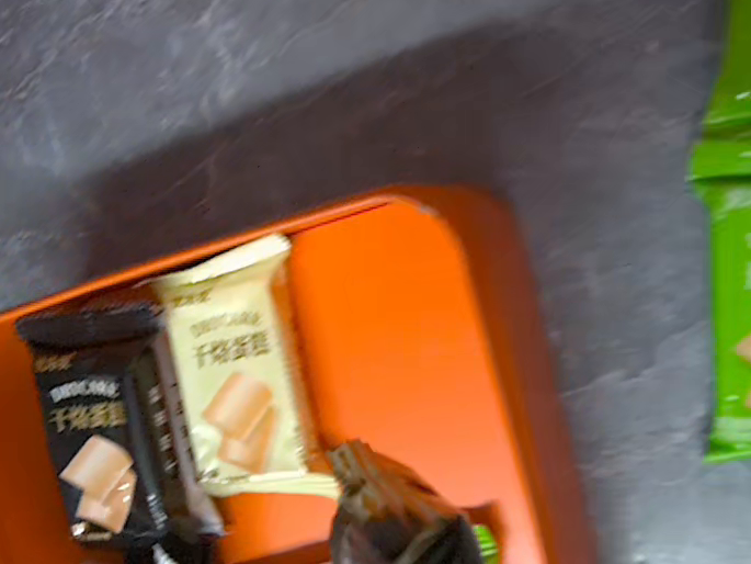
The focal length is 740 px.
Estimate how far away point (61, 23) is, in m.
0.269
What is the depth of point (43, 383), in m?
0.254
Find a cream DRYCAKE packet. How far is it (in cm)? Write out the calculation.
Position in the image: (227, 299)
Edges: (217, 256), (263, 490)
Size in the image = sqrt((263 - 217)^2 + (490 - 256)^2) = 238 px
Actual size: about 7.5 cm
Depth = focal length * actual size / size in the image = 740 * 7.5 / 238 = 23.3 cm
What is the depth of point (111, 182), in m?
0.274
